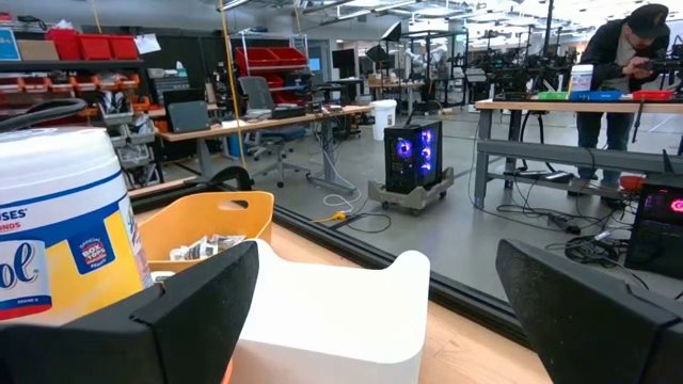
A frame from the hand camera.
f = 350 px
> Which one's further back, pixel (451, 80) or pixel (176, 284)?
It's pixel (451, 80).
> quick q: pixel (385, 357) under 0.5 metres from the cam? Yes or no?
Yes.
> quick q: pixel (545, 95) farther from cam than pixel (417, 152)? Yes or no?
No.
